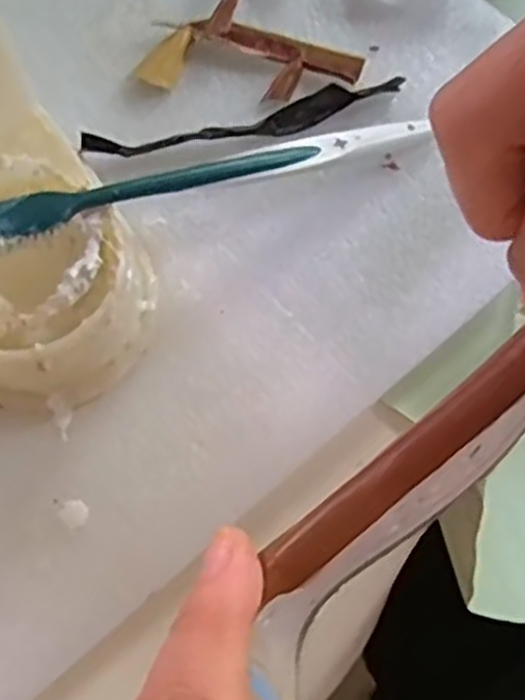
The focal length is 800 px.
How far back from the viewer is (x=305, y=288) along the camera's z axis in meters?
0.307

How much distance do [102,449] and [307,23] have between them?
210 mm

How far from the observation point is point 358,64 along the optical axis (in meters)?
0.340

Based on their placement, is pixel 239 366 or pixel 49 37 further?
pixel 49 37

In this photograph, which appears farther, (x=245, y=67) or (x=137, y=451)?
(x=245, y=67)

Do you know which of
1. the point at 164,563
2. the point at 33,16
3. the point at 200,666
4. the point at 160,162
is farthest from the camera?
the point at 33,16

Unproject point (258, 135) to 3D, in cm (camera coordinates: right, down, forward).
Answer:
(-0.1, -8.9, 32.8)

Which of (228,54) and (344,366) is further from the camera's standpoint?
(228,54)

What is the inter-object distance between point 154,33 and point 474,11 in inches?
5.68

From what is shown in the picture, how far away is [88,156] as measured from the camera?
1.058 ft

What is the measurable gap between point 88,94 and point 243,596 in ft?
0.829

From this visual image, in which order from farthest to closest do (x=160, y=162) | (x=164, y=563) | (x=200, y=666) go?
(x=160, y=162), (x=164, y=563), (x=200, y=666)

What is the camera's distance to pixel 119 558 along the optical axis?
0.272 m

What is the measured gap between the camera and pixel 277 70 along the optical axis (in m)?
0.339

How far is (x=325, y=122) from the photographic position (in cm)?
33.1

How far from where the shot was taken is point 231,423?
29.1 centimetres

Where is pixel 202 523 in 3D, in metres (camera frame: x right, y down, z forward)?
(-0.021, 0.060, 0.278)

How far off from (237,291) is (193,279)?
0.059 feet

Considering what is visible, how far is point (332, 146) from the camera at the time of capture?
0.306 meters

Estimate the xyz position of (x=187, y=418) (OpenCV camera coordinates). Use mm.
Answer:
(-27, 25, 291)

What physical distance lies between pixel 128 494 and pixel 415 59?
0.733ft

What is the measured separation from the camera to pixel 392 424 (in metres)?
0.299

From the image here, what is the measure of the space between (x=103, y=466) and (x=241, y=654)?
150 mm
